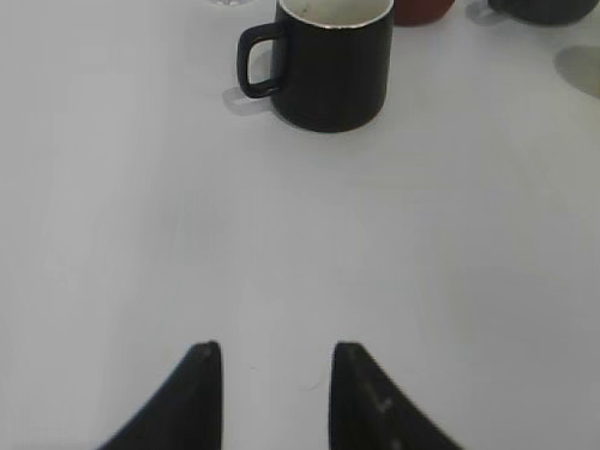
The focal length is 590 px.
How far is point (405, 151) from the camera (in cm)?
42.8
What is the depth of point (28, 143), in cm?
43.6
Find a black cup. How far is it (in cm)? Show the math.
Location: (327, 49)
Edge pixels: (237, 41), (389, 55)
Size in pixels = √((389 − 237)² + (55 − 41)²) = 153 px
Actual size ≈ 10.9 cm
Distance = focal length × actual size / size in pixels = 590 × 10.9 / 153 = 42.0 cm
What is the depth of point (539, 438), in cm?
28.7
